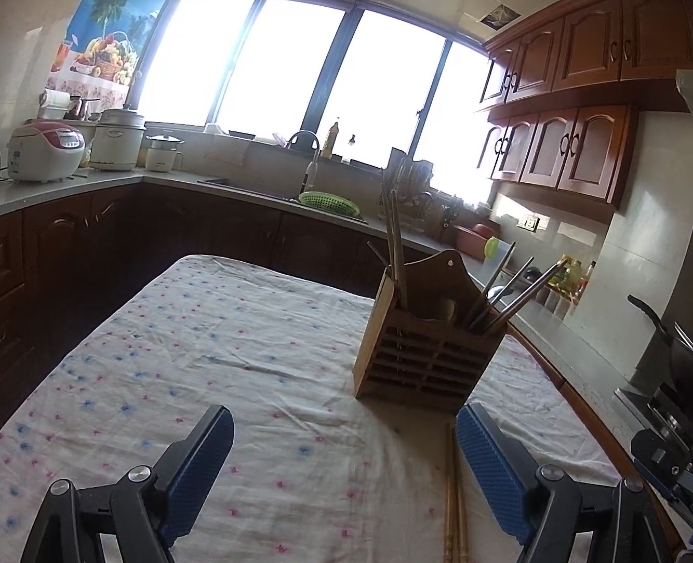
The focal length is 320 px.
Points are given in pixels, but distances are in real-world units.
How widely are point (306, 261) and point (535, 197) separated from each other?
52.03 inches

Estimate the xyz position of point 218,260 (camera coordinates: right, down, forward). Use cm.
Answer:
(-26.3, -4.8, 62.8)

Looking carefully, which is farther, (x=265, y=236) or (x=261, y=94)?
(x=261, y=94)

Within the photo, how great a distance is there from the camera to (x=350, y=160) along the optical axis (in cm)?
188.4

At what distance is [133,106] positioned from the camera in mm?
1743

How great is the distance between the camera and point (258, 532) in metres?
0.175

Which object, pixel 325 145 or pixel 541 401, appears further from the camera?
pixel 325 145

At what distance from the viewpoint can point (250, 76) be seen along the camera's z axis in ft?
5.897

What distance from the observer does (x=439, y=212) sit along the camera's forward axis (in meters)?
1.908

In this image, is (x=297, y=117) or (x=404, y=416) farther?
(x=297, y=117)

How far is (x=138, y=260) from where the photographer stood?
140.1 centimetres

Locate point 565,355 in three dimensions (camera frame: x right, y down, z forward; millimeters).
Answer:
(566, 172, 668)

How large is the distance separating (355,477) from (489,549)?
0.154 m

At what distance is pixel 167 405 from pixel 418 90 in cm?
214.4

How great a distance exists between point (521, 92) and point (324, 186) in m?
1.300

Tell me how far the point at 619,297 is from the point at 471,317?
0.826m

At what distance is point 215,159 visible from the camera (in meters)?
1.855

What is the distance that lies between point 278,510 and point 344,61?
2239mm

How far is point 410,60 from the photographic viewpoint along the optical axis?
1719mm

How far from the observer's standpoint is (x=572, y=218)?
52.71 inches

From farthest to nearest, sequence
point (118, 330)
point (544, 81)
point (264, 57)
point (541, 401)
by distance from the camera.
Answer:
point (264, 57)
point (544, 81)
point (541, 401)
point (118, 330)

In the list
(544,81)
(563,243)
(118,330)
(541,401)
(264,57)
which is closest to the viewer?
(118,330)

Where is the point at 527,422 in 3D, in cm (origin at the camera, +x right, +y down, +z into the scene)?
(29.4, 21.8, 42.0)
